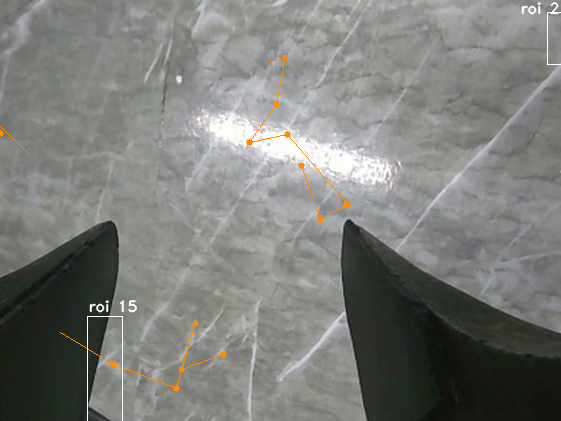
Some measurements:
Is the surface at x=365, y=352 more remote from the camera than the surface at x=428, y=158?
no
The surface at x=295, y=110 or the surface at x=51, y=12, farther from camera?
the surface at x=51, y=12
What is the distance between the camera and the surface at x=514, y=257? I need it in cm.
22.7 centimetres
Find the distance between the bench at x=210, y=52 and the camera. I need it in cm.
25.8 centimetres
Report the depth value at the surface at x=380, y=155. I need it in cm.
23.8 centimetres
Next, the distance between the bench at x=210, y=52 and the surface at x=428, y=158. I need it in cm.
11.8 centimetres
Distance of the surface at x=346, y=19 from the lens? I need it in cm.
22.5 centimetres
